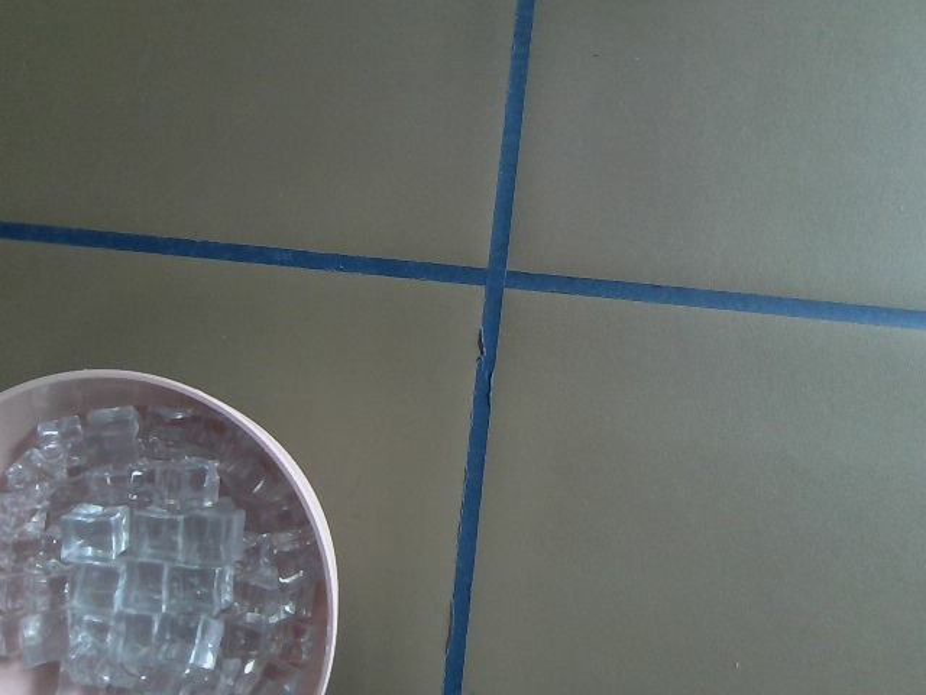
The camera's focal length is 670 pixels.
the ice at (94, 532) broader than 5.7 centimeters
nope
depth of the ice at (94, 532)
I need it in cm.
31.5
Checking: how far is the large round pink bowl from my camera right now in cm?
30.2
